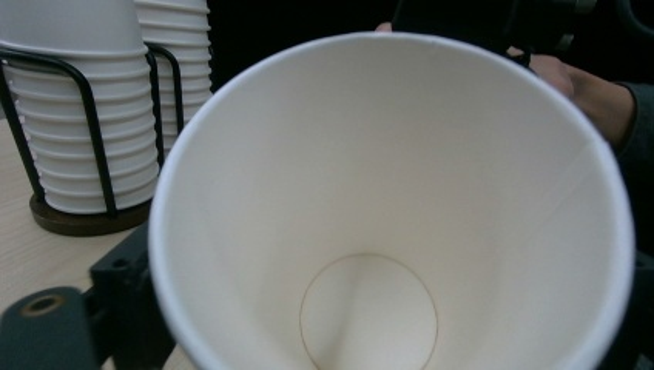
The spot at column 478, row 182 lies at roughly 0.085 metres from the camera.
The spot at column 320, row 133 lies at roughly 0.096 metres from the camera.
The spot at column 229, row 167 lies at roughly 0.083 metres from the camera.
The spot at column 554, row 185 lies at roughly 0.067 metres from the camera.
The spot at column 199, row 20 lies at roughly 0.317 metres from the camera.
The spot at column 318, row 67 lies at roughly 0.085 metres from the camera.
